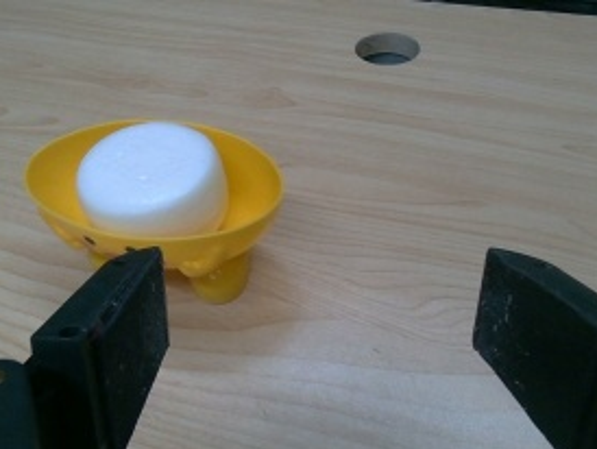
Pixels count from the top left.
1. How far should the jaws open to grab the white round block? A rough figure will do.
0.06 meters
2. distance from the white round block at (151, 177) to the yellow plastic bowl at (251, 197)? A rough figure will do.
0.05 meters
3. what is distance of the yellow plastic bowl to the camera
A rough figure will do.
0.22 meters
